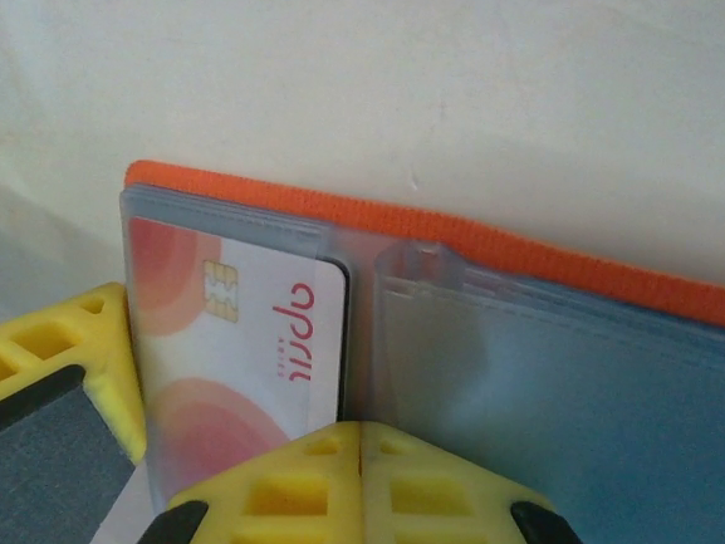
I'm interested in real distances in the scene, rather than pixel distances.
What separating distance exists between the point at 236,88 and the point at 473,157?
46 millimetres

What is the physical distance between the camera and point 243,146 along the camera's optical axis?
93mm

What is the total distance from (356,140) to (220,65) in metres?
0.031

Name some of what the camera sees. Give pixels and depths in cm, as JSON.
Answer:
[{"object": "wallet", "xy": [556, 264], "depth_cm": 7.1}]

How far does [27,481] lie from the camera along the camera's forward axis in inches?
3.24

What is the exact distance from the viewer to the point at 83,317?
10.4 centimetres

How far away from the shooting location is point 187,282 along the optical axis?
10.1 centimetres

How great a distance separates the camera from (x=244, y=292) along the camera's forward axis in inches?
3.75

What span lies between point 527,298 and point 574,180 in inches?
0.70

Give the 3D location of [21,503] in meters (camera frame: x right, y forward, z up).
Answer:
(-0.059, 0.083, -0.040)

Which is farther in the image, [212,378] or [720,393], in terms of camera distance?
[212,378]

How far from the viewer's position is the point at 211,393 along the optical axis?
0.107m

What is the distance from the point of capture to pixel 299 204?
8.9cm

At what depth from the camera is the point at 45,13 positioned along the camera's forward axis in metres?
0.109

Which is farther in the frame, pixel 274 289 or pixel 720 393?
pixel 274 289

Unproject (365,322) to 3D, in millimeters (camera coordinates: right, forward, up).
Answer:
(0, 87, -9)

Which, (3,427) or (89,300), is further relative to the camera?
(89,300)

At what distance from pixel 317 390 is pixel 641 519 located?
5.6 centimetres
